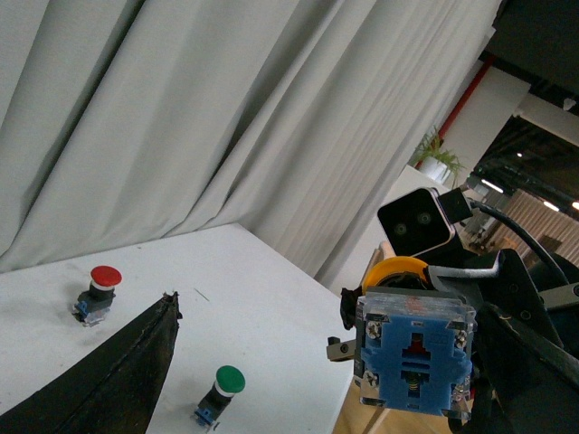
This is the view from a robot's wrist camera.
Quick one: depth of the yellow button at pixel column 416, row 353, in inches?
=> Approximately 4.0 inches.
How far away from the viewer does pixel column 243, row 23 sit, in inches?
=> Approximately 20.8 inches.
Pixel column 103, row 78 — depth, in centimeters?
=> Approximately 40.6 centimeters.
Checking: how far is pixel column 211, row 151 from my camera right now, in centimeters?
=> Approximately 67.8 centimeters.
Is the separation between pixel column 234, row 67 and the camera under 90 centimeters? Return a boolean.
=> True
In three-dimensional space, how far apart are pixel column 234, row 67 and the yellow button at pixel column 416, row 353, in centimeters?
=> Approximately 56.5 centimeters.
